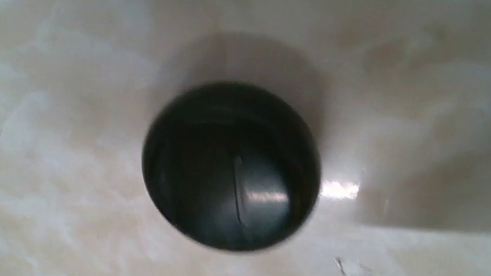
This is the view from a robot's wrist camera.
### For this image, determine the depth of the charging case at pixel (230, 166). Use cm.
8.9cm

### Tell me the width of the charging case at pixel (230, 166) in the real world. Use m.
0.049m

